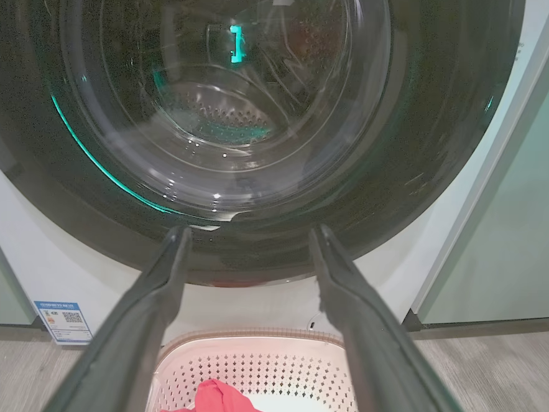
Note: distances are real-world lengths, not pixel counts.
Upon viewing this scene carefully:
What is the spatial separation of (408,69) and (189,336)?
1.333 feet

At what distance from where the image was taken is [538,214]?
427mm

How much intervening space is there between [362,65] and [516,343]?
0.676 m

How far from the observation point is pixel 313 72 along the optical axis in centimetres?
31.3

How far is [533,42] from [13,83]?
0.486m

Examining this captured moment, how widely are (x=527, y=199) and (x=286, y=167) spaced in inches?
12.61

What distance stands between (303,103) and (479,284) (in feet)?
1.351

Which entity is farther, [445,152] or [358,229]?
[358,229]

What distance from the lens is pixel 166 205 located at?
35.1 centimetres

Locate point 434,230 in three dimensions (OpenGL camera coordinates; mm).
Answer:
(210, -32, -418)

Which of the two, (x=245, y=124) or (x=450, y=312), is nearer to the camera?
(x=245, y=124)

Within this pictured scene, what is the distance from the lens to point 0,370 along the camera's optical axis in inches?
19.74

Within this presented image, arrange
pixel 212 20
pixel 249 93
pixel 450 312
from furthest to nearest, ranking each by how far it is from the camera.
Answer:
pixel 450 312 → pixel 249 93 → pixel 212 20

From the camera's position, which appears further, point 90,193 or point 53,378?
point 53,378

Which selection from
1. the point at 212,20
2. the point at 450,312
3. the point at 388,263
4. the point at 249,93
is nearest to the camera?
the point at 212,20

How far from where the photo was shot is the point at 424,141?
0.299 metres

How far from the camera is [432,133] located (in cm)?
29.4

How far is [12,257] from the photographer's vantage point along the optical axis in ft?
1.276

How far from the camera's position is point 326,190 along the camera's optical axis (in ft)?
1.109

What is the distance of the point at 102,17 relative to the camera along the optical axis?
0.878ft

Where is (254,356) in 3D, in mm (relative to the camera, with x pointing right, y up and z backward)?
(-30, -219, -455)

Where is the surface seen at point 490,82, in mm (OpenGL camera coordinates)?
(184, 105, -263)

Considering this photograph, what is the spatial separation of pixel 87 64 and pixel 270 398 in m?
0.514
